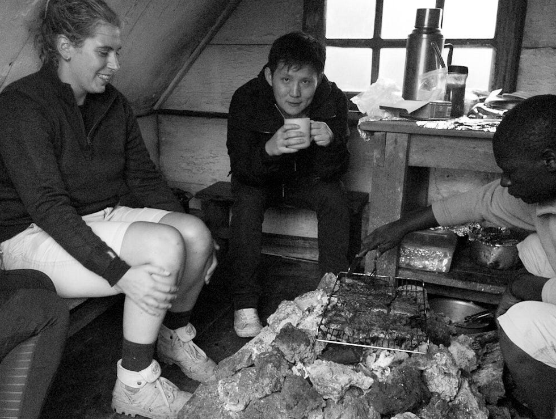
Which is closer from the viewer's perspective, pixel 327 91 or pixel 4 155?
pixel 4 155

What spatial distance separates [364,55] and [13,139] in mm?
2588

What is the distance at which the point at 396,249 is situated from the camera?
3253 mm

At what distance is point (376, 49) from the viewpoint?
14.5 feet

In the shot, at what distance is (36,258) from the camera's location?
102 inches

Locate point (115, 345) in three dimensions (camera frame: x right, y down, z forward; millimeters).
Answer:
(-806, 675, 3350)

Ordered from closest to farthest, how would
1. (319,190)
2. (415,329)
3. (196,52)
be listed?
(415,329) → (319,190) → (196,52)

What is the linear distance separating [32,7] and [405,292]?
6.11ft

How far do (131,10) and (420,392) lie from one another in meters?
2.26

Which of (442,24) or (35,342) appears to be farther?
(442,24)

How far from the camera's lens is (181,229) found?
2.84 m

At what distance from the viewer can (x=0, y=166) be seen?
2.69 metres

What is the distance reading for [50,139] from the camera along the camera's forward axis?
2.59 meters

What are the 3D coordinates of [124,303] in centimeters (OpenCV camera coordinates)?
(-68, 41, 300)

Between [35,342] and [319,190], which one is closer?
[35,342]

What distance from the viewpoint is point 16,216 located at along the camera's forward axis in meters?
2.68

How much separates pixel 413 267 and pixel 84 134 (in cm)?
165

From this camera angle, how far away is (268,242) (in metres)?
4.71

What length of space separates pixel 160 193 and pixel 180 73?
5.92 ft

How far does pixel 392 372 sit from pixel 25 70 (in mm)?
2013

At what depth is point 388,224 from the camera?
312 cm

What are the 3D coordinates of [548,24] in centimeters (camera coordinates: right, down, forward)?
(144, -100, 402)

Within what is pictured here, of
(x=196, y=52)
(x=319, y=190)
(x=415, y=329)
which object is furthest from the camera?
(x=196, y=52)
